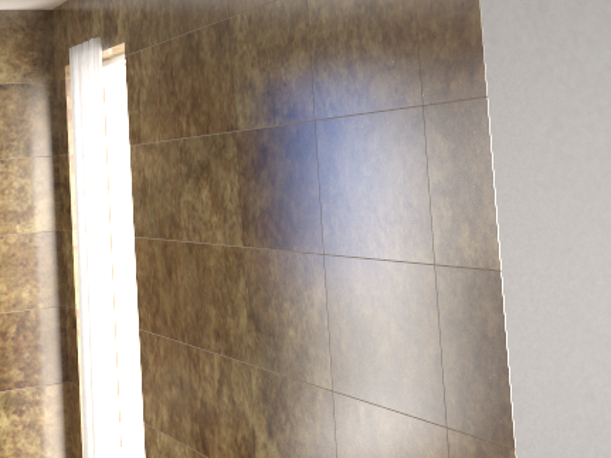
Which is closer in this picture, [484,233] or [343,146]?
[484,233]

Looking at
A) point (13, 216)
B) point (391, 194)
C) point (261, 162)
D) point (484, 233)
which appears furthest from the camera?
point (13, 216)

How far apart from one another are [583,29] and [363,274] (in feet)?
2.84

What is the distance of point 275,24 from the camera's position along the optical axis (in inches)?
137

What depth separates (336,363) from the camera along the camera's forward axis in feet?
10.8

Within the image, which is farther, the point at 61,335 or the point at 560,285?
the point at 61,335

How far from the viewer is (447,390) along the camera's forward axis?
2788 mm

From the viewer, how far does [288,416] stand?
3630 mm

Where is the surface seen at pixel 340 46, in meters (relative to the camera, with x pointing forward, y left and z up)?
(3.12, -0.09, 0.47)

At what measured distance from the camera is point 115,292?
19.3 ft

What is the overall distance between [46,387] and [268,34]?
3.01 meters

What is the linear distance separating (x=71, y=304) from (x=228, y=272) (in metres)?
2.13

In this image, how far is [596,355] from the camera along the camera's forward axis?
2.64 m

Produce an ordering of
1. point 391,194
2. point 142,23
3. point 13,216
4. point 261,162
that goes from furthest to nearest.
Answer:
point 13,216
point 142,23
point 261,162
point 391,194

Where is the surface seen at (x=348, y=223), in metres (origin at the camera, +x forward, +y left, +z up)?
(3.17, -0.11, 0.02)

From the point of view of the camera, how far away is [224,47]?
12.7ft

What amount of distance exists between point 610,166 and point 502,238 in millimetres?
320

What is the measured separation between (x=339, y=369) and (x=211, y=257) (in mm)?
962

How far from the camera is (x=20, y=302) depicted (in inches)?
235

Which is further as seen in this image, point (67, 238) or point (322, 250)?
point (67, 238)

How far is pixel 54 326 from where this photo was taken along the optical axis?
237 inches

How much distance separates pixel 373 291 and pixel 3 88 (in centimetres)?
334

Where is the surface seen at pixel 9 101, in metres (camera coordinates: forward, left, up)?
(5.90, 1.41, 0.62)
